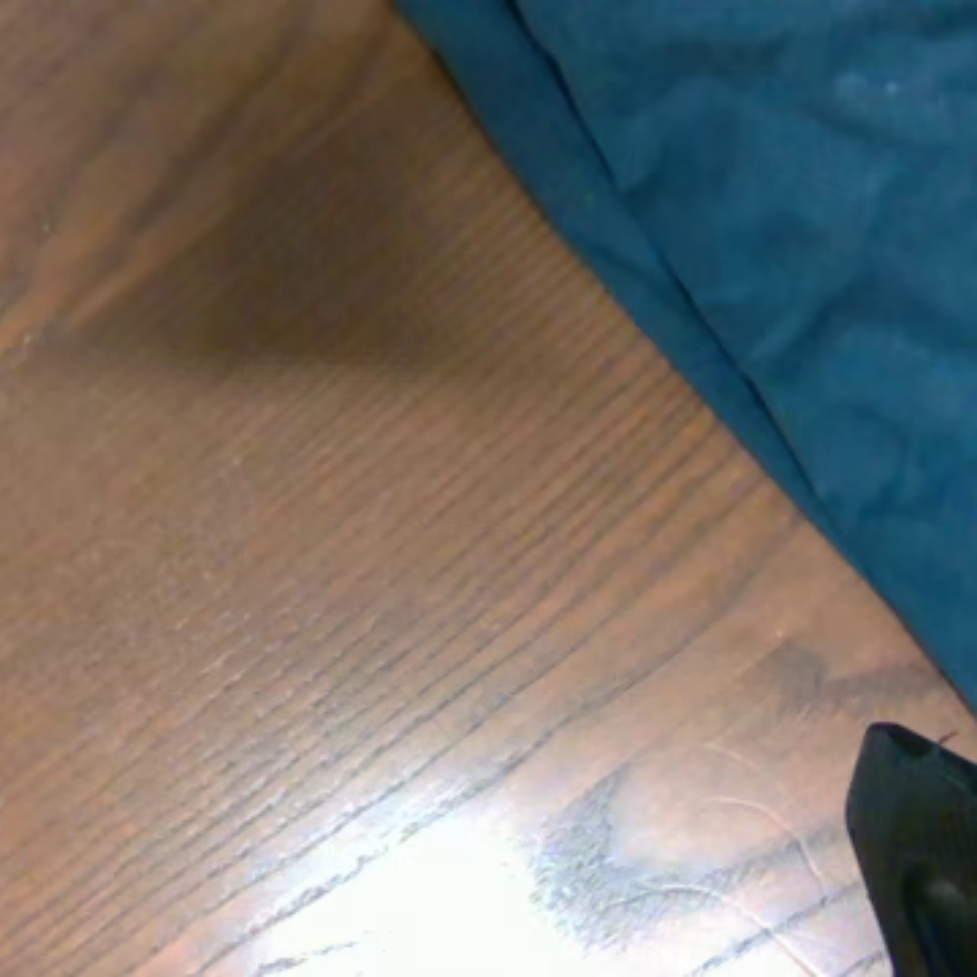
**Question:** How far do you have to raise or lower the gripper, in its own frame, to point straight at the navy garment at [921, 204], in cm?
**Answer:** 4.3 cm up

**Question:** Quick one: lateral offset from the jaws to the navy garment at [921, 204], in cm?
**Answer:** 13.3 cm right

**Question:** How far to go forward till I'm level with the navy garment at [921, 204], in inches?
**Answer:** 6.6 in

